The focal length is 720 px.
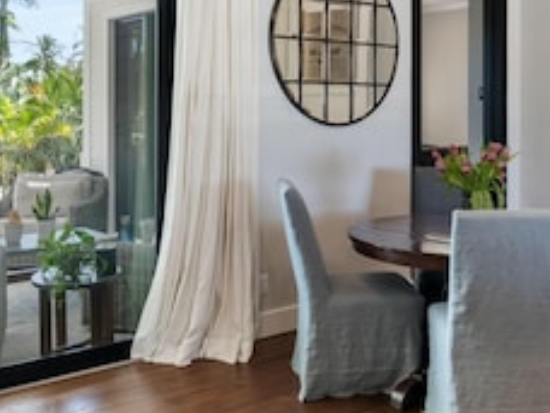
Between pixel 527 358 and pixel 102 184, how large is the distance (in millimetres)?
2139

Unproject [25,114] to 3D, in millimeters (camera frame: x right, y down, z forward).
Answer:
(-1114, -425, 3293)

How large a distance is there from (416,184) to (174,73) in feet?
4.87

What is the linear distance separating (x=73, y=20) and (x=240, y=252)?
4.51ft

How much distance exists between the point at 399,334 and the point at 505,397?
28.2 inches

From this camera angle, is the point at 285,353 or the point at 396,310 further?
the point at 285,353

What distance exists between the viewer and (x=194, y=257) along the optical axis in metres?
3.59

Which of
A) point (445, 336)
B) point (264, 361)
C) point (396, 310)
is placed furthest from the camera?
point (264, 361)

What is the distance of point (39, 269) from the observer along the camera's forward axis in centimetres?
348

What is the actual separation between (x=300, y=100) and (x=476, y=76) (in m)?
1.86

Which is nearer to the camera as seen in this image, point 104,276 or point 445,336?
point 445,336

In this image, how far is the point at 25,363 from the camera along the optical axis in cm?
340

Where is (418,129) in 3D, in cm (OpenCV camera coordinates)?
(94, -51, 456)

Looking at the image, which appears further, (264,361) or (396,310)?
(264,361)

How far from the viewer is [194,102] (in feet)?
11.4

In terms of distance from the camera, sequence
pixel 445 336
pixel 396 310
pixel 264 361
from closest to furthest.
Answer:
1. pixel 445 336
2. pixel 396 310
3. pixel 264 361

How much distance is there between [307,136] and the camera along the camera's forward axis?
13.3 feet

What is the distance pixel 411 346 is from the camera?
3133 mm

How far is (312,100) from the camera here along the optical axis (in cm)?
404

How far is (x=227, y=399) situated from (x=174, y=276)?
69 centimetres

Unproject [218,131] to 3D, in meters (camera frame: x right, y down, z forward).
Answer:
(-0.27, -0.38, 3.57)

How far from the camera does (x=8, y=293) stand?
11.1 ft

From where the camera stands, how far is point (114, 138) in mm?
3617
